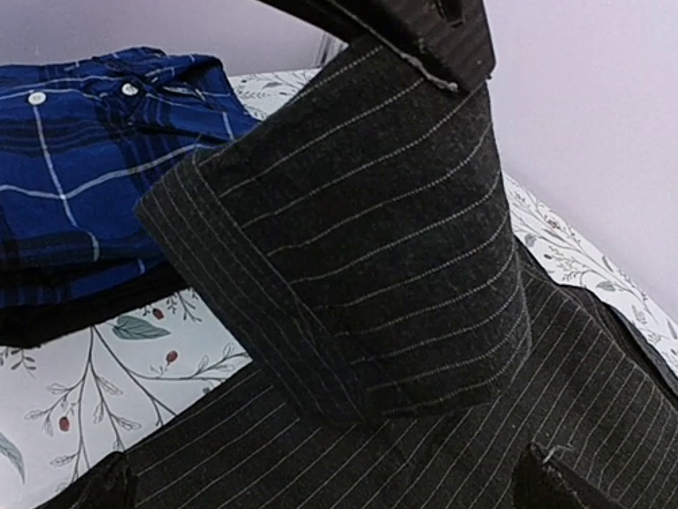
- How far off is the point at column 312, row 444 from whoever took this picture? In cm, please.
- about 22.6cm
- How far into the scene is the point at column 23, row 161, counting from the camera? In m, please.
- about 0.220m
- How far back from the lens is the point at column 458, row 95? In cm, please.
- about 9.9cm
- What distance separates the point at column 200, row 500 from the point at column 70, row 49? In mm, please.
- about 433mm
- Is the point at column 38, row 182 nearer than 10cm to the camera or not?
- no
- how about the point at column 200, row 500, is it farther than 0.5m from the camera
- no
